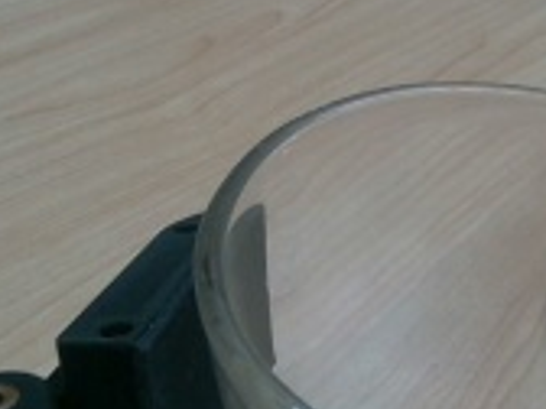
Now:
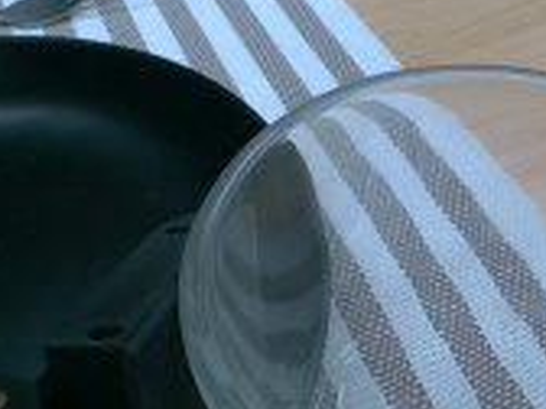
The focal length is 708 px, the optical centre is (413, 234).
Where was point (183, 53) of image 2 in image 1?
out of view
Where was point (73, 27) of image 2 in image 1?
out of view
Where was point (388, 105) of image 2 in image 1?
out of view
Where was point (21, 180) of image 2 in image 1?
out of view
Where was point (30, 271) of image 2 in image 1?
out of view
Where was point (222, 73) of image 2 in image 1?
out of view
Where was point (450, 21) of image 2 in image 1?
out of view
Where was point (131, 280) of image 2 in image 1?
on the gripper
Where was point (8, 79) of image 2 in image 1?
out of view
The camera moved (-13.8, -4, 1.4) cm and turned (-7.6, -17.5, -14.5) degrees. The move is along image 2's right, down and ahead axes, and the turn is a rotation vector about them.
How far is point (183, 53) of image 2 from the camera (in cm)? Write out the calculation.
Same point in image 1: out of view, so can't triangulate
Estimated depth ≈ 27.6 cm
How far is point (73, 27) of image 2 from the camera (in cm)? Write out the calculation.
Same point in image 1: out of view, so can't triangulate
Estimated depth ≈ 28.7 cm
